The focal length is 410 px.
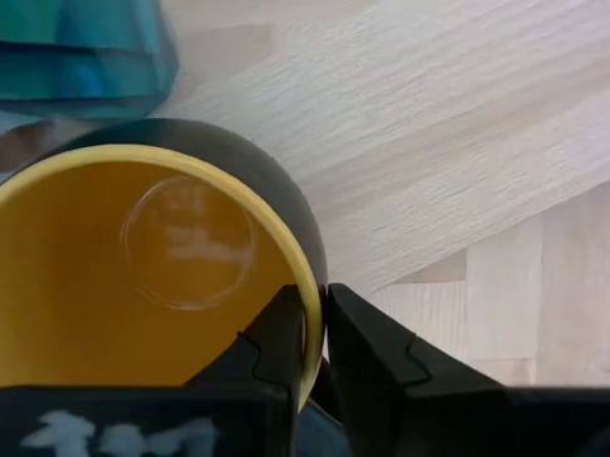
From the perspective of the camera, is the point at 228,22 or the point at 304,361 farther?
the point at 228,22

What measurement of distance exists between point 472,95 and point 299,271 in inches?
6.05

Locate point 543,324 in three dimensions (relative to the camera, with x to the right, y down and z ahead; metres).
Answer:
(0.148, 0.060, 0.267)

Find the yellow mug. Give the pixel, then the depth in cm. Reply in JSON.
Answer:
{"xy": [120, 274], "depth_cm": 15.6}

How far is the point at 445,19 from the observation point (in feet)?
0.64

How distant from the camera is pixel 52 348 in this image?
11.8 cm

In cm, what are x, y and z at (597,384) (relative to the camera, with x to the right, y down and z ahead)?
(18.6, 10.0, 27.5)

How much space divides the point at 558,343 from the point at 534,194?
118 millimetres

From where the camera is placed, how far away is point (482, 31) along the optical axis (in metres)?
0.20

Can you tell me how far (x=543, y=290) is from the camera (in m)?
0.26

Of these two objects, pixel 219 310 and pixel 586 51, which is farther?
pixel 586 51

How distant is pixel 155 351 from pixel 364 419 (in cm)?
9.4

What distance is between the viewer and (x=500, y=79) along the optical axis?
200 millimetres

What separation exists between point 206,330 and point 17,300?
2.61 inches

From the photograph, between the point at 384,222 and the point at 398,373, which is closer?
the point at 398,373

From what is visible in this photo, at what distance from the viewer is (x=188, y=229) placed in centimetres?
16.6

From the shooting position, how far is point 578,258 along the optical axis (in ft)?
0.86

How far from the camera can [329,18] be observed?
190 mm
